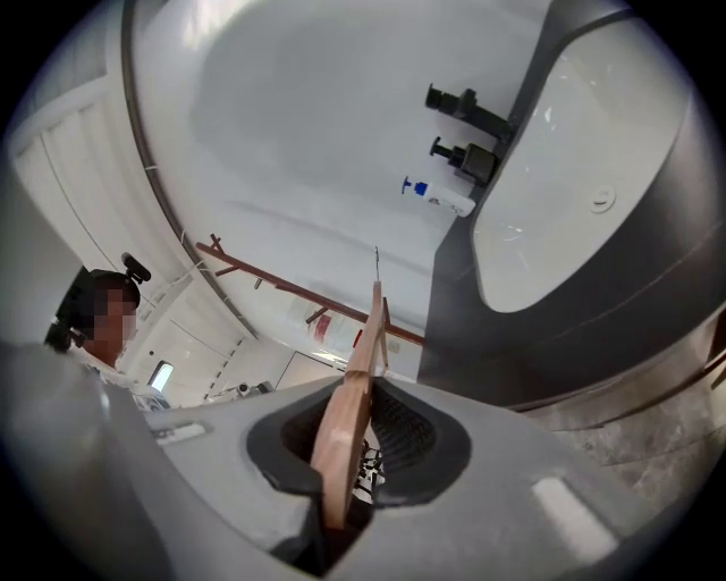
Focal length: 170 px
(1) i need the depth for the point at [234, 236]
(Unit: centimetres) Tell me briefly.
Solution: Seen from the camera, the point at [234, 236] lies at a depth of 90.2 centimetres.
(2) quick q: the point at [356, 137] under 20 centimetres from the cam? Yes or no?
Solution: No.
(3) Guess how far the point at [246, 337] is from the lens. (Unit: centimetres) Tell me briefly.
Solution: The camera is separated from the point at [246, 337] by 291.6 centimetres.
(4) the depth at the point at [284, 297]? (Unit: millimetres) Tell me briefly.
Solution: Measured from the camera, the point at [284, 297] is 1262 millimetres away.
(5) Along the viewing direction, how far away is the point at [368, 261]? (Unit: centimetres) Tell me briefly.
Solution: The point at [368, 261] sits 70.0 centimetres from the camera.
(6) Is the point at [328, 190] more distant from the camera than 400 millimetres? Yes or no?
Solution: Yes.
